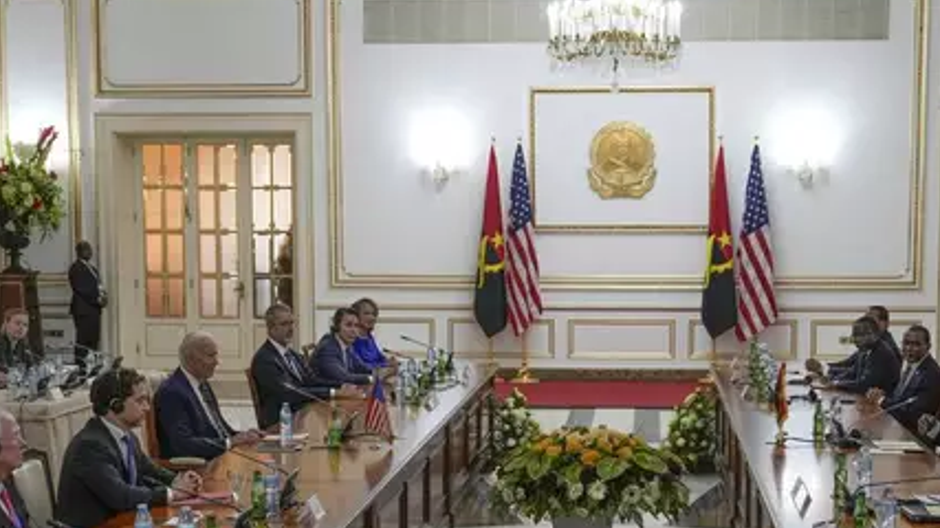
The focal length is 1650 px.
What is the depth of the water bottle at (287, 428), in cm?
731.8
